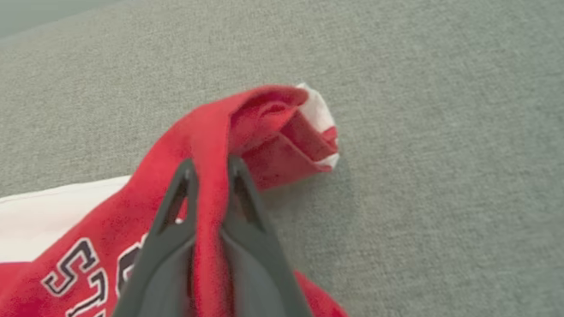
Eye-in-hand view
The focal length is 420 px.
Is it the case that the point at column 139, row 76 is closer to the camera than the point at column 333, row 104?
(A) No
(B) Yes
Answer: (A)
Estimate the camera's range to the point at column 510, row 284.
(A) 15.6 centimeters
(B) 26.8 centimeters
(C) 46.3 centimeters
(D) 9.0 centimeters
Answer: (A)
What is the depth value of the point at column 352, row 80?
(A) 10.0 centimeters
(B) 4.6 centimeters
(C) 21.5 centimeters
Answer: (C)
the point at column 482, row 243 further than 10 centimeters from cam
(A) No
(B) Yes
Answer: (B)
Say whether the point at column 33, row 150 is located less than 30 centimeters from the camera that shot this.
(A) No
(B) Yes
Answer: (B)
